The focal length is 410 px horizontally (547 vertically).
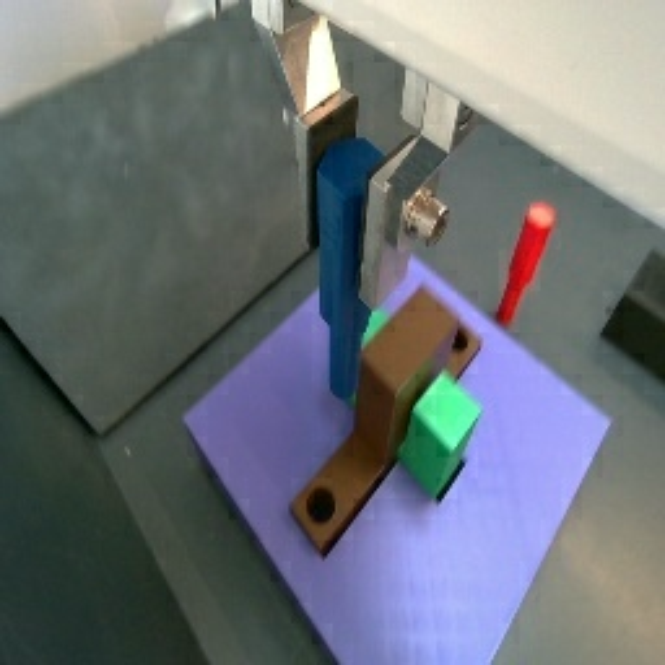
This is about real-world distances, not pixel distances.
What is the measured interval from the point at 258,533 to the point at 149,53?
337mm

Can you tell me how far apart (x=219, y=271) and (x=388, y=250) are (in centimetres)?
31.3

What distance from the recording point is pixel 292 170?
45.1 cm

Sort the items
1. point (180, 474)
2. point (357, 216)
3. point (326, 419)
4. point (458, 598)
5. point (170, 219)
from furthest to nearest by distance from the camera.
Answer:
1. point (170, 219)
2. point (180, 474)
3. point (326, 419)
4. point (458, 598)
5. point (357, 216)

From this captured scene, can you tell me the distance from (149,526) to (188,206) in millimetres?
220

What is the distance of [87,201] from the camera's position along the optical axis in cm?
35.0

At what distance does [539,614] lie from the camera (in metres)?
0.289

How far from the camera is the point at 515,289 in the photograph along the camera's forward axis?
0.388 m

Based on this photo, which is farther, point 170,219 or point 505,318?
point 505,318

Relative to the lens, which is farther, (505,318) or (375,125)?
(375,125)

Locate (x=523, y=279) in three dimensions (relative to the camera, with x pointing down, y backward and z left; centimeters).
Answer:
(-3.9, -37.7, -18.5)

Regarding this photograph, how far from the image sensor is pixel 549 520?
268 millimetres

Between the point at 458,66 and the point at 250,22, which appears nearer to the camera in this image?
the point at 458,66

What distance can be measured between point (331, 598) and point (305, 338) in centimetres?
15.3

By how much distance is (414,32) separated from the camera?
73 millimetres

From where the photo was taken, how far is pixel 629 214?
0.497 m

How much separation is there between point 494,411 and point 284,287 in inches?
9.34

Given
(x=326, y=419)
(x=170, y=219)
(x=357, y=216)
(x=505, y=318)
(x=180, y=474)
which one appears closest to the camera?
(x=357, y=216)

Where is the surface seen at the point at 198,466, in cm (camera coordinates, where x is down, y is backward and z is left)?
(8.4, -34.8, 10.8)

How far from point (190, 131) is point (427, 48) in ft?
1.222

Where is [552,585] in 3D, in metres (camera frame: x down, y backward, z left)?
(0.139, -0.298, -0.168)

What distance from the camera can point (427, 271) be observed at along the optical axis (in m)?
0.379

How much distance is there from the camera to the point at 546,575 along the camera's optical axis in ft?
0.990
